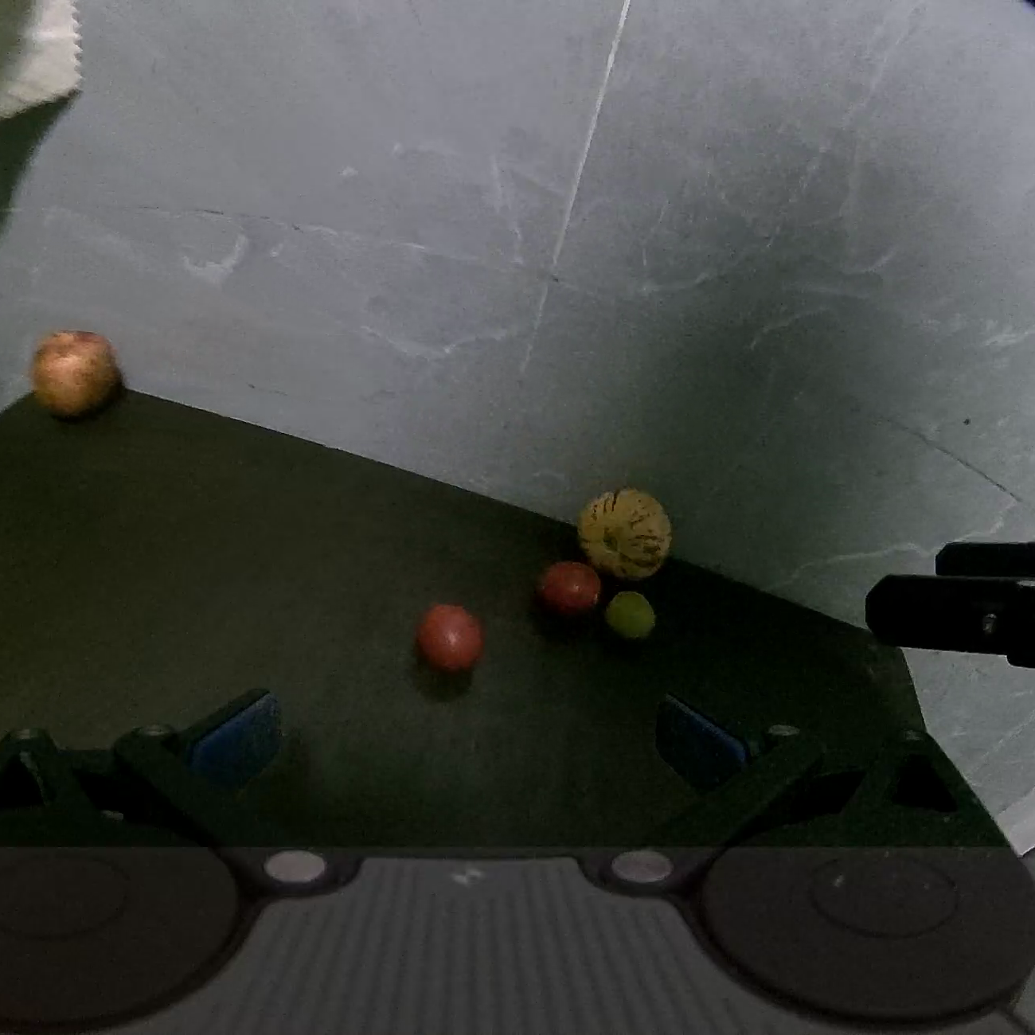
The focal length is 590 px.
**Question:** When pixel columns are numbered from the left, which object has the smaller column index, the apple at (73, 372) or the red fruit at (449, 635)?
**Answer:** The apple

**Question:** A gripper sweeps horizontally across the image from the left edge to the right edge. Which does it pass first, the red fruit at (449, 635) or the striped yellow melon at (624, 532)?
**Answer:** The red fruit

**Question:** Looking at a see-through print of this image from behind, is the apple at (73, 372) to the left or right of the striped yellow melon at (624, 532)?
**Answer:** Right

